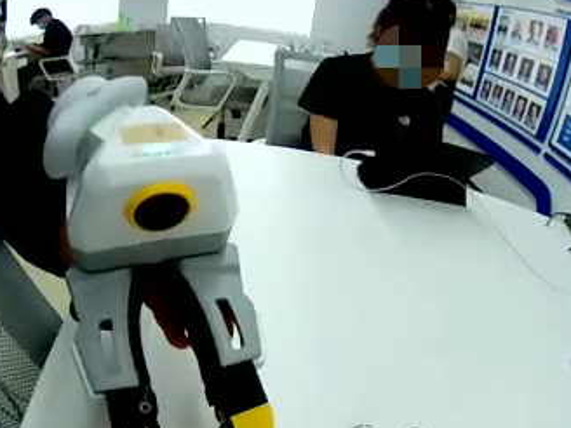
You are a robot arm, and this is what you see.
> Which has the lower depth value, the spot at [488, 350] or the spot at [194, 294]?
spot at [194, 294]
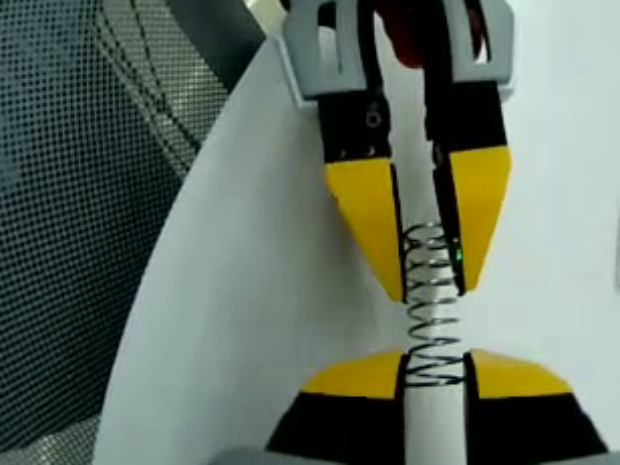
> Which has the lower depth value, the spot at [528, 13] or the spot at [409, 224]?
spot at [409, 224]
